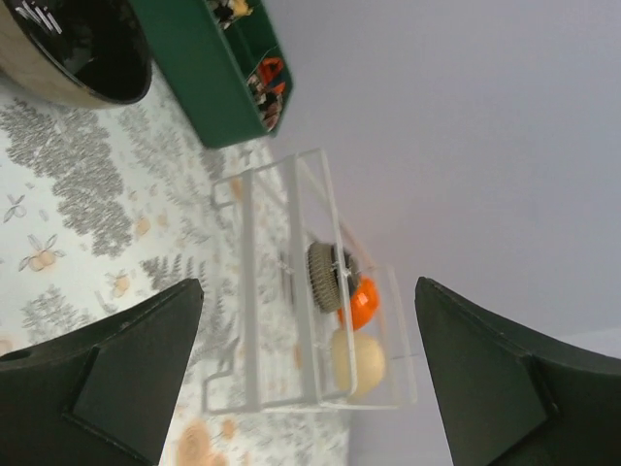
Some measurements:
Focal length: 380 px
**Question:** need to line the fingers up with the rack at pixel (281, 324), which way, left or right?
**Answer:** Left

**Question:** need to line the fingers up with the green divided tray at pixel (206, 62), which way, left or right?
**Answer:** Left

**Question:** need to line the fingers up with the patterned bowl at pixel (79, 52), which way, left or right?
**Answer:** Left

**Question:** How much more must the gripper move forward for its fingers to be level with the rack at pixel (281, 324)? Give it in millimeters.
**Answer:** Roughly 174 mm

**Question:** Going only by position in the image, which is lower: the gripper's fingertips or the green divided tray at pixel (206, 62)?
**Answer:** The gripper's fingertips

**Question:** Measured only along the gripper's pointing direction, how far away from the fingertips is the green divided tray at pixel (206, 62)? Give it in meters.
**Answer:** Roughly 0.30 m

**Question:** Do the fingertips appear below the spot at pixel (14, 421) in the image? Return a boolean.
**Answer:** False

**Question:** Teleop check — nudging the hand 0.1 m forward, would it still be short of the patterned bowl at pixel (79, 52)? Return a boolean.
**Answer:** True

